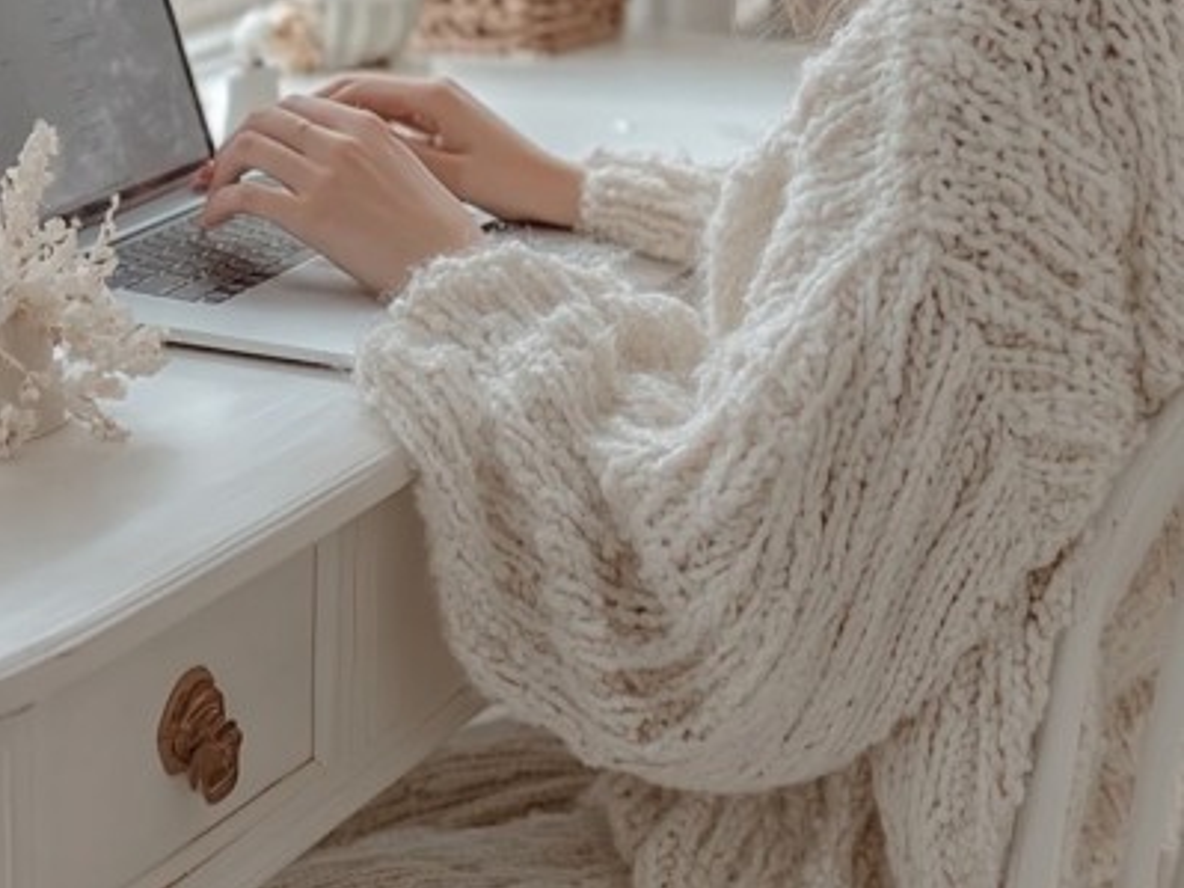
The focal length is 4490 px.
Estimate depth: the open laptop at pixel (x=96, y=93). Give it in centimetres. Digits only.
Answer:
290.6
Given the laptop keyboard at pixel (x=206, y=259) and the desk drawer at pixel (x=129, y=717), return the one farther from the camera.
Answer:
laptop keyboard
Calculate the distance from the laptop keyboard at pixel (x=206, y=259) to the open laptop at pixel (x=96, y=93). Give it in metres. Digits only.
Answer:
0.134
